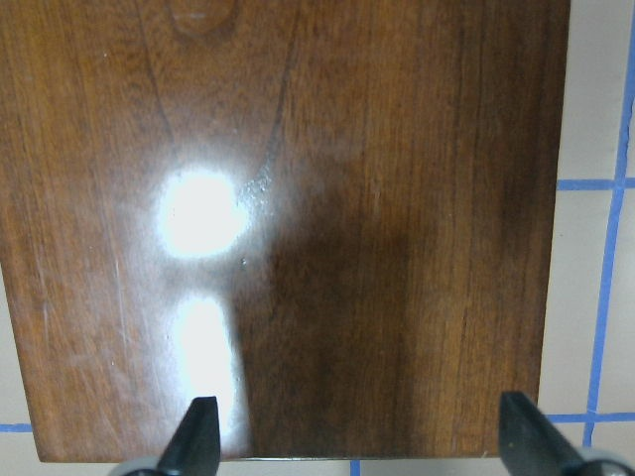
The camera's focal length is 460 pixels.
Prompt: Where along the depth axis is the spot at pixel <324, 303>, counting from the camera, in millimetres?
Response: 220 millimetres

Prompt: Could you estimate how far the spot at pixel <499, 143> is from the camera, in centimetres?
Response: 20.3 centimetres

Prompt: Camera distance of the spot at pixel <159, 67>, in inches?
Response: 7.7 inches

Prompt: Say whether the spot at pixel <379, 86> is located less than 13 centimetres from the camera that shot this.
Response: no

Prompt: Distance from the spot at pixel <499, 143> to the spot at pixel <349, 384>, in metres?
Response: 0.134 metres

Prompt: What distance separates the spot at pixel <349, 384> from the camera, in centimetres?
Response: 23.0 centimetres

